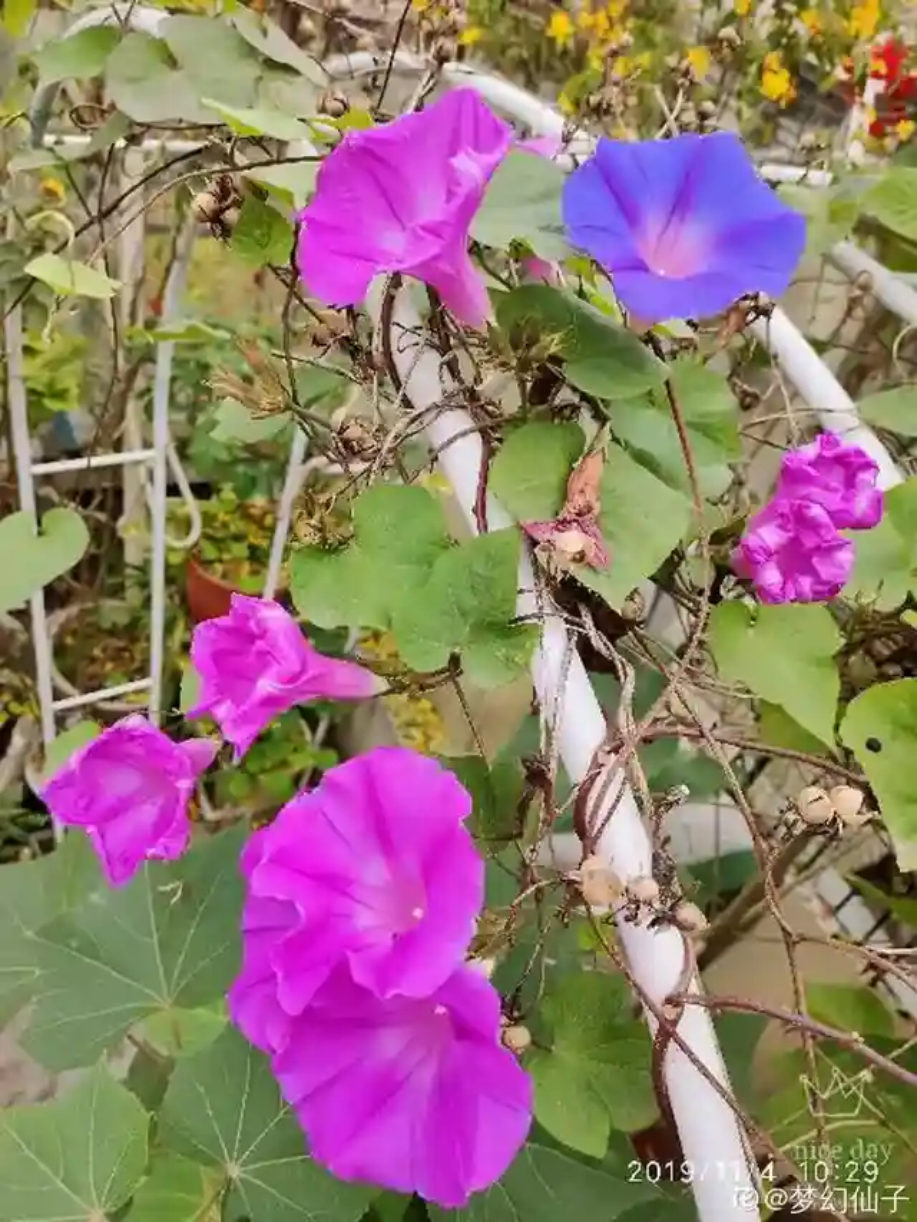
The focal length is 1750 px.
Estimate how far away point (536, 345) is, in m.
0.506
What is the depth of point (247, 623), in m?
0.499
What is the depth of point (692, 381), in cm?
56.4
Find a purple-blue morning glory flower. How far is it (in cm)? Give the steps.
Pixel: (681, 224)
Edge pixels: (563, 192), (801, 255)
Span in pixels = √((801 - 563)² + (255 - 192)²) = 246 px
Real span ≈ 6.9 cm
Distance from the camera = focal length · real span / span in pixels = 1750 · 6.9 / 246 = 49.1 cm
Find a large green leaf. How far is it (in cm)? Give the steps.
Pixel: (138, 954)
Edge pixels: (26, 1046), (241, 843)
Span in pixels = √((241 - 26)² + (1046 - 843)²) = 296 px
Real span ≈ 11.1 cm
Distance from the camera = focal length · real span / span in pixels = 1750 · 11.1 / 296 = 65.6 cm
